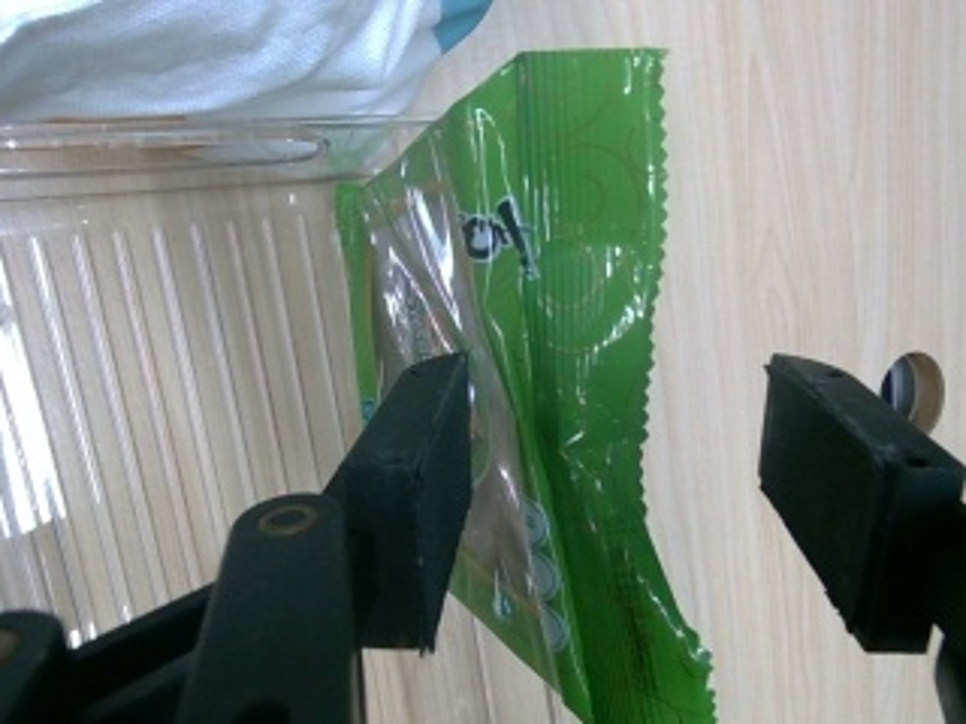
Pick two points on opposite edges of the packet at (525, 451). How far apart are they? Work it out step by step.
True span ≈ 10.3 cm
Edge pixels: (494, 77), (544, 679)
Apparent span = sqrt((544 - 494)^2 + (679 - 77)^2) = 604 px
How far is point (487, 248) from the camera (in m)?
0.102
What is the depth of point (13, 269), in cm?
18.7
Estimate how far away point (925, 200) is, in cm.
32.7
